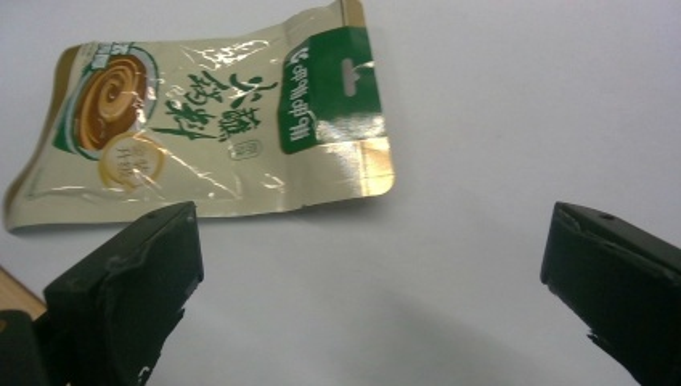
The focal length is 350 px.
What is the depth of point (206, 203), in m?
0.161
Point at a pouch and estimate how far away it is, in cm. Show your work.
Location: (217, 121)
Opposite edges: (33, 153), (378, 94)
Span in the image = sqrt((378 - 33)**2 + (153 - 94)**2) = 350 px
Actual span ~ 17.2 cm
Distance = focal length * actual span / span in the image = 350 * 17.2 / 350 = 17.2 cm
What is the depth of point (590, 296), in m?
0.073
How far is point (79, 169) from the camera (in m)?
0.162
